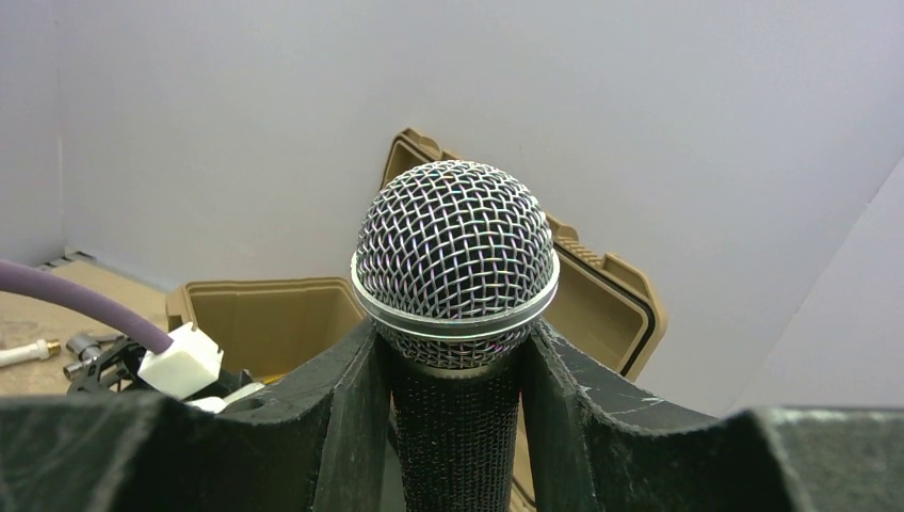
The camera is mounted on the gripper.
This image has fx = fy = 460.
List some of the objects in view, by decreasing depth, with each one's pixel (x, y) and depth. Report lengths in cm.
- white plastic connector: [42, 349]; 61.4 cm
- tan plastic case: [606, 306]; 39.7 cm

